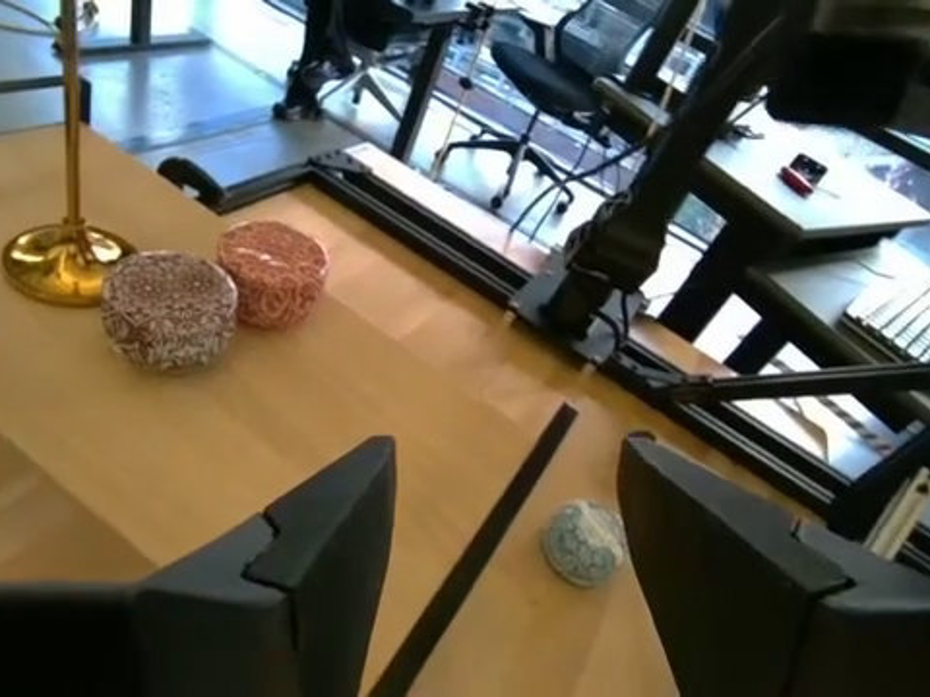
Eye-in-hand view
Looking down the gripper's axis, the fingertips are behind the gold candle stick holder @ <61, 258> by 22.9 cm.
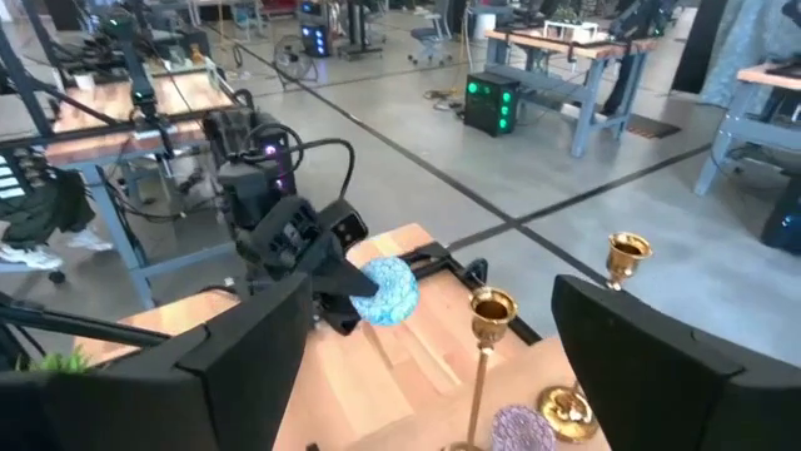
Looking down the gripper's axis, the fingertips are behind the gold stem @ <484, 350> by 14.7 cm.
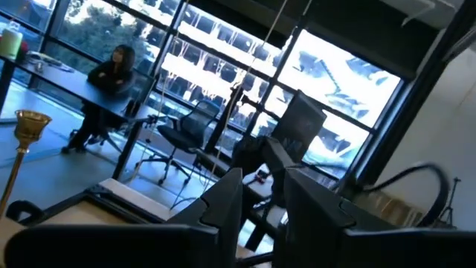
Looking down the gripper's axis, the fingertips are behind the gold candle stick holder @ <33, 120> by 15.8 cm.
